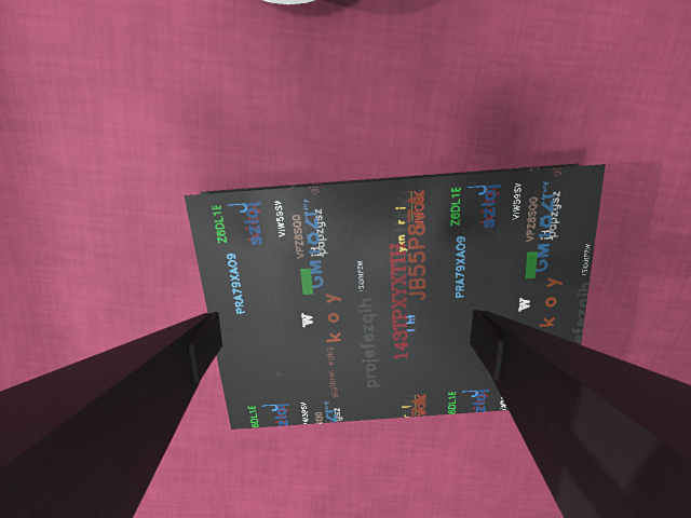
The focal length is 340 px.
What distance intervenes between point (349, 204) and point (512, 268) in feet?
0.300

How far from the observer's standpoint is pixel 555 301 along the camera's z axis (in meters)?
0.185

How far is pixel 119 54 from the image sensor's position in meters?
0.168

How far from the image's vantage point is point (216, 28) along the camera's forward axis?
0.543 ft

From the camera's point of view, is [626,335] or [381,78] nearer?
[381,78]

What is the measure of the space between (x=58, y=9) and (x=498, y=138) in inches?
8.79

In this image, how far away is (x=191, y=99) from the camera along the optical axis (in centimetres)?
17.4

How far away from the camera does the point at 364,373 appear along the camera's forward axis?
0.644ft

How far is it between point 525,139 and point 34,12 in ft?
0.815

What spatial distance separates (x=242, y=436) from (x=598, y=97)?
0.951 ft

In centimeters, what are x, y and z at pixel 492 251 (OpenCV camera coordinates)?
(7.6, -0.4, 17.7)

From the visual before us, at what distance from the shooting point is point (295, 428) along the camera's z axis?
232mm

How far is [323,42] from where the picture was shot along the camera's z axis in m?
0.168

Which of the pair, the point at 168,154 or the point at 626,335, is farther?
the point at 626,335

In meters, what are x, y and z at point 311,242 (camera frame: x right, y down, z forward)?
(-0.017, -0.008, 0.174)

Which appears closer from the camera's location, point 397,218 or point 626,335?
point 397,218

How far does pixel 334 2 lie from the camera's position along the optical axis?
6.42 inches
